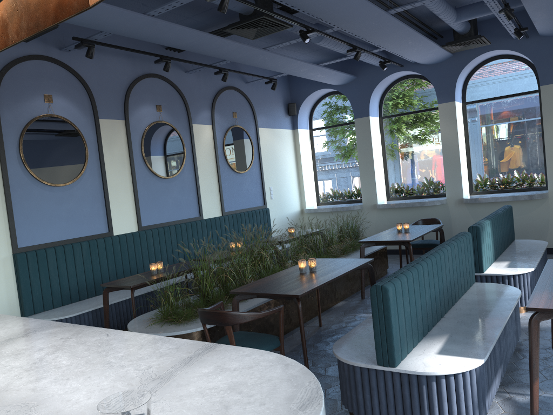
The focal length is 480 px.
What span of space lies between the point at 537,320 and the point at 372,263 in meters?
4.28

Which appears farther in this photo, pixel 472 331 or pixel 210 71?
pixel 210 71

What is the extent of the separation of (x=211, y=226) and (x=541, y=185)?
5.59 m

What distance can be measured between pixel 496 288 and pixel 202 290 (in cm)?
276

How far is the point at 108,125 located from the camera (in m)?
6.32

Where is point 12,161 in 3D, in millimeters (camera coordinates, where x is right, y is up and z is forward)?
(-2903, 508, 5271)

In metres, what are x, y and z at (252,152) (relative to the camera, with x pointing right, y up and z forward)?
(-0.45, 1.02, 8.88)

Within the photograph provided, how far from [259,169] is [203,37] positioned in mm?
3615

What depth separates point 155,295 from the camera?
6.10 metres

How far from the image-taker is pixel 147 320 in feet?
14.0

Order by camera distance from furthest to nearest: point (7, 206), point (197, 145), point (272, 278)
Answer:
point (197, 145) → point (7, 206) → point (272, 278)

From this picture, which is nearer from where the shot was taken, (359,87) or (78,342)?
(78,342)

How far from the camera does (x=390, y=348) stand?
9.34 ft

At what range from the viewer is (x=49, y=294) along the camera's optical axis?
545cm

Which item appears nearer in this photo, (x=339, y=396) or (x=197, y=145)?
(x=339, y=396)

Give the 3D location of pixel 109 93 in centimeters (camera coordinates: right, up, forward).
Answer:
(-222, 152, 637)

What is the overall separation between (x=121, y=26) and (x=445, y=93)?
18.7ft

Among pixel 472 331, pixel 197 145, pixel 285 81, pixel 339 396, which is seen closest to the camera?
pixel 472 331

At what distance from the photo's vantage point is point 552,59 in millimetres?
7424

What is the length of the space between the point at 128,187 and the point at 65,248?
1259 millimetres

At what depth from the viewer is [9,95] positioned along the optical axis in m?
5.29

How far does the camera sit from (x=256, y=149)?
902 centimetres

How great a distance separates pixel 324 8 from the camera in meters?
5.04
